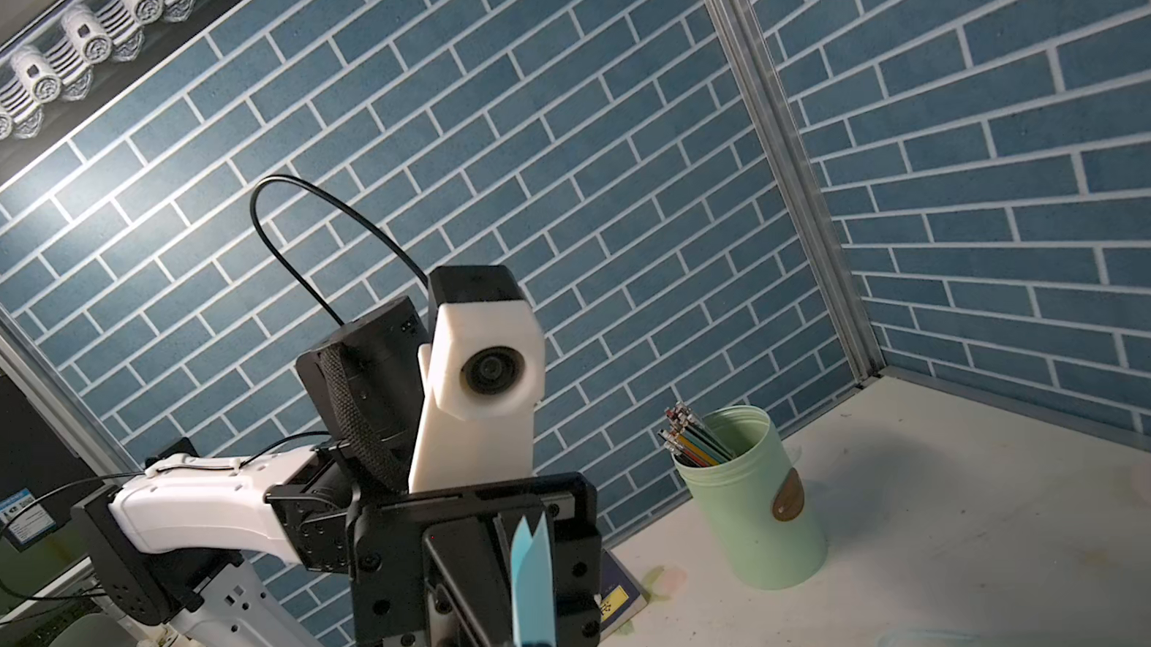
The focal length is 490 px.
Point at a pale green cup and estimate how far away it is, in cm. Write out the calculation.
Position in the image: (746, 492)
Edges: (709, 523), (797, 476)
Span in the image = √((797 − 709)² + (523 − 476)²) = 100 px
Actual span ≈ 9.7 cm
Distance from the camera = focal length × actual span ÷ span in the image = 490 × 9.7 ÷ 100 = 47.5 cm
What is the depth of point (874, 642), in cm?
43.1
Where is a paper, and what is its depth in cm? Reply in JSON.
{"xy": [34, 523], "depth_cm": 73.8}
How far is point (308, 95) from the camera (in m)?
0.611
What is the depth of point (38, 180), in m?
0.604
